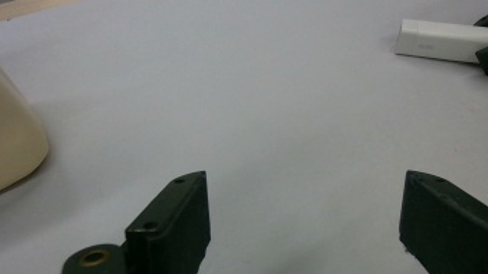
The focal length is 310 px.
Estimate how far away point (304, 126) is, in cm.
19.6
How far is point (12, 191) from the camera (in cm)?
16.7
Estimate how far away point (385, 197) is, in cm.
16.4
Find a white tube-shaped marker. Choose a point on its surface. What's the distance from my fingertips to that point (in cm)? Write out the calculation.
Where the fingertips would meet: at (306, 190), depth ~ 11.4 cm
White tube-shaped marker: at (437, 40), depth ~ 22.3 cm
Forward = object depth - fingertip depth = 22.3 - 11.4 = 10.9 cm
Right of the fingertips ~ 10.6 cm
Down from the fingertips ~ -10.2 cm
Total distance = sqrt(forward**2 + right**2 + down**2) = sqrt(10.9**2 + 10.6**2 + (-10.2)**2) = 18.3 cm
